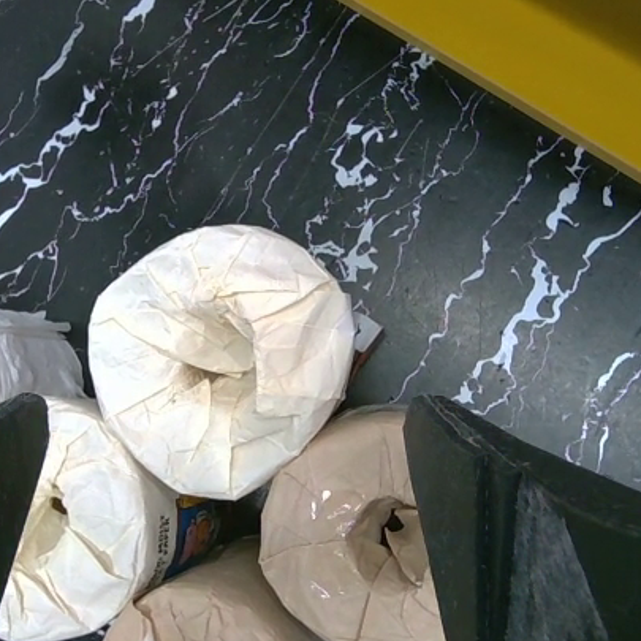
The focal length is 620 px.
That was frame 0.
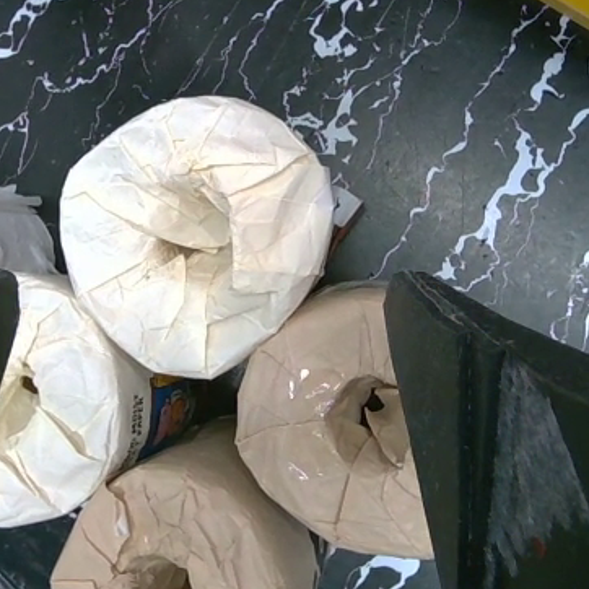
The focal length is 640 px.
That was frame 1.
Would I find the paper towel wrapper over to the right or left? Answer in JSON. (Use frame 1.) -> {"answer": "left"}
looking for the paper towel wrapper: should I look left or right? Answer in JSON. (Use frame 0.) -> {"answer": "left"}
